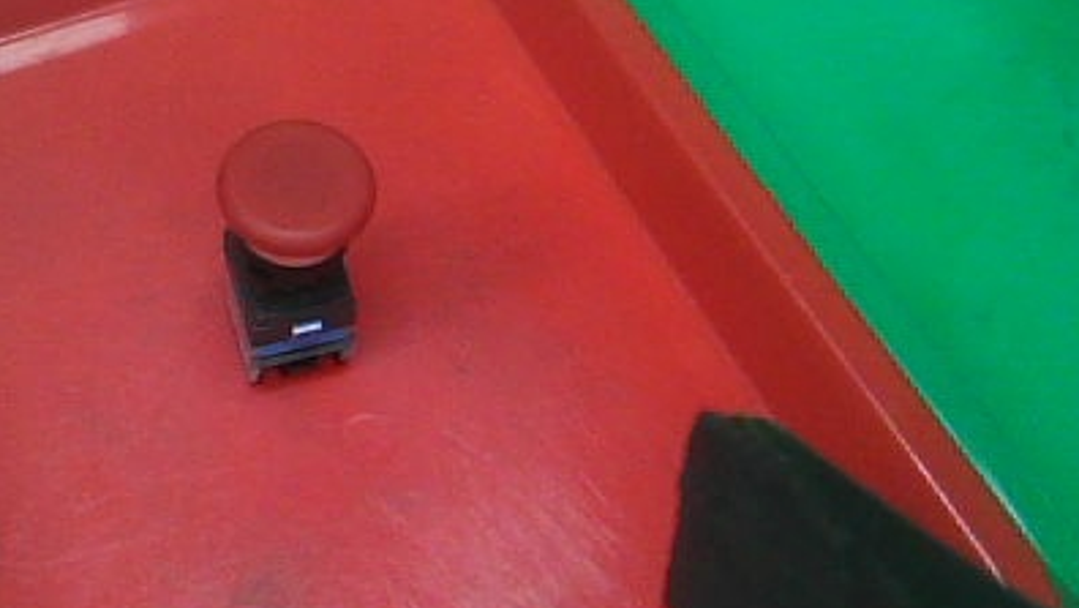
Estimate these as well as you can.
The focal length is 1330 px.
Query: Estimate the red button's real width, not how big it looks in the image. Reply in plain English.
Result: In reality, the red button is 3.7 centimetres wide.
